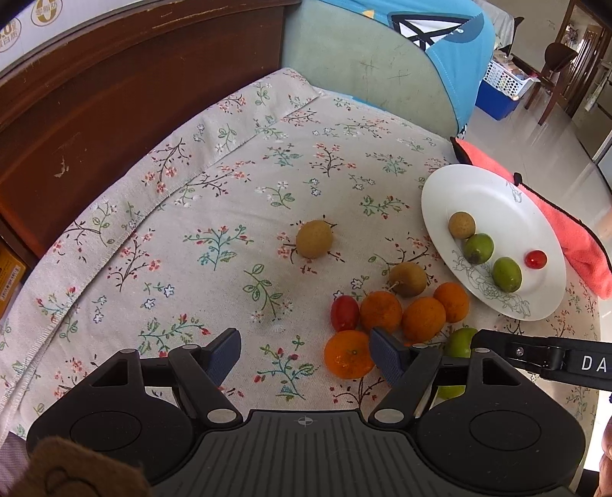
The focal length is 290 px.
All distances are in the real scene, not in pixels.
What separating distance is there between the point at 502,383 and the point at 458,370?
0.056ft

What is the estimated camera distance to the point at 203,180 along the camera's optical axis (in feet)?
0.869

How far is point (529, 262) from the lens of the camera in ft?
0.775

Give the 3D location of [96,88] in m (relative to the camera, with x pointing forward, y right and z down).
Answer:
(0.145, -0.164, -0.138)

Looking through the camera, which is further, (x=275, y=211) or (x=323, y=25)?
(x=323, y=25)

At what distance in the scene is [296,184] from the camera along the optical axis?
267 millimetres

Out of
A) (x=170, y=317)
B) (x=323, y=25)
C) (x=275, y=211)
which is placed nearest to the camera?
(x=170, y=317)

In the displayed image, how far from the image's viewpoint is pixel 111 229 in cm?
19.7

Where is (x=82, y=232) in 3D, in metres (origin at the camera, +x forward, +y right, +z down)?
(0.179, -0.182, -0.026)

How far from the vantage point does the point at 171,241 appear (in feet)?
0.729

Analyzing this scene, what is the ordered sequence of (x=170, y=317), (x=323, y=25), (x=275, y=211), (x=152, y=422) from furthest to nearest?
1. (x=323, y=25)
2. (x=275, y=211)
3. (x=170, y=317)
4. (x=152, y=422)

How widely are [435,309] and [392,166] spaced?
0.646 feet

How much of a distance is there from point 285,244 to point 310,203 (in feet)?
0.166

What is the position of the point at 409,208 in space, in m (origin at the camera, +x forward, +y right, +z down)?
(0.272, 0.104, -0.056)

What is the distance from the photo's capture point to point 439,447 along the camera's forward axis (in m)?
0.047

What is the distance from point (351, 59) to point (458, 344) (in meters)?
0.412

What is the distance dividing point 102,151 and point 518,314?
39.5 centimetres

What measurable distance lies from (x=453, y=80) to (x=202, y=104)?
1.110ft

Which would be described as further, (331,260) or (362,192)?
(362,192)

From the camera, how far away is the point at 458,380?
82mm

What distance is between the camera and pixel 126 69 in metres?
0.160

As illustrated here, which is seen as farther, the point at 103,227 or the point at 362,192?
the point at 362,192

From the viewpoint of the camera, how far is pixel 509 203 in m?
0.288
